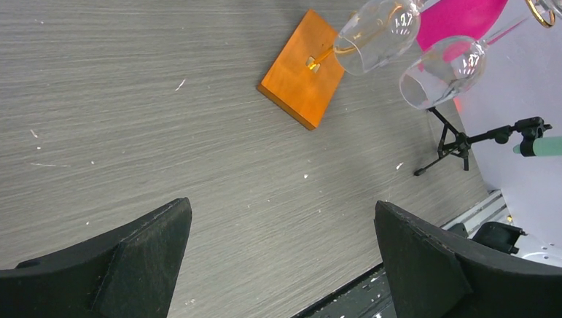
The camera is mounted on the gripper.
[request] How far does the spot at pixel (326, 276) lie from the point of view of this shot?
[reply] about 499 mm
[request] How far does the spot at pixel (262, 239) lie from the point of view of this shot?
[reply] about 464 mm
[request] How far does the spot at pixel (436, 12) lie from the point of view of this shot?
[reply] about 441 mm
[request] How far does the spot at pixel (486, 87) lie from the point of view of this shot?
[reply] about 768 mm
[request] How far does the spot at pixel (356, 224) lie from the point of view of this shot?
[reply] about 554 mm
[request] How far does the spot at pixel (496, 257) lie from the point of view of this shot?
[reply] about 78 mm
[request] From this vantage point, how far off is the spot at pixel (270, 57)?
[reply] about 554 mm
